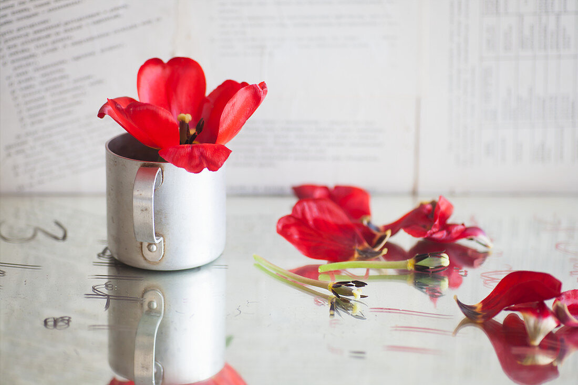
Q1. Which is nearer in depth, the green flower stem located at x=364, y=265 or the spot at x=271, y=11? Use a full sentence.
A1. Of the two, the green flower stem located at x=364, y=265 and the spot at x=271, y=11, the one nearest the camera is the green flower stem located at x=364, y=265.

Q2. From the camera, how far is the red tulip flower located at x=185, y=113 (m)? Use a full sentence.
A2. The camera is separated from the red tulip flower located at x=185, y=113 by 0.542 metres.

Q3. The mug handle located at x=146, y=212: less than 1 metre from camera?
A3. Yes.

